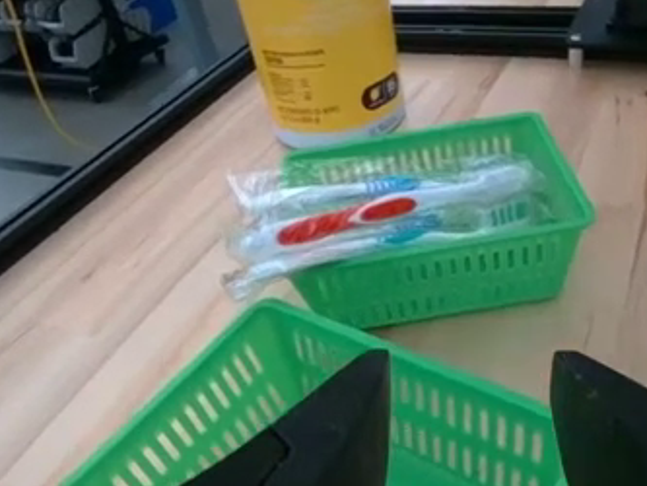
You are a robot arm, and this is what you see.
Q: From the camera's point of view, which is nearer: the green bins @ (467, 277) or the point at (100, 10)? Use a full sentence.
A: In the comparison between the green bins @ (467, 277) and the point at (100, 10), the closer to the camera is the green bins @ (467, 277).
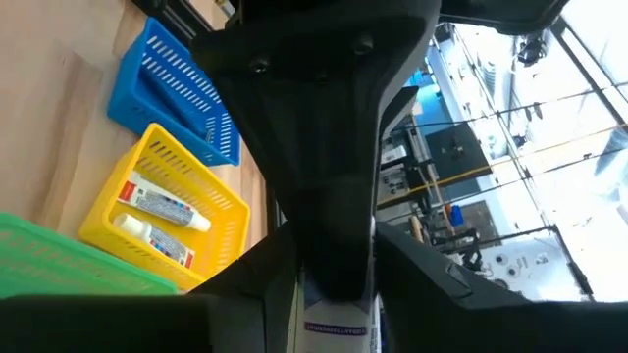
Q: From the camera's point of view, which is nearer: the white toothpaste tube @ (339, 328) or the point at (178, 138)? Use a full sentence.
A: In the comparison between the white toothpaste tube @ (339, 328) and the point at (178, 138), the closer to the camera is the white toothpaste tube @ (339, 328).
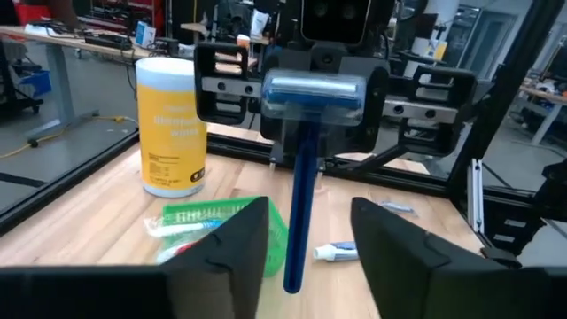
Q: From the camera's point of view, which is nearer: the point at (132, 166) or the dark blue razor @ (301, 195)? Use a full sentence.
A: In the comparison between the point at (132, 166) and the dark blue razor @ (301, 195), the closer to the camera is the dark blue razor @ (301, 195).
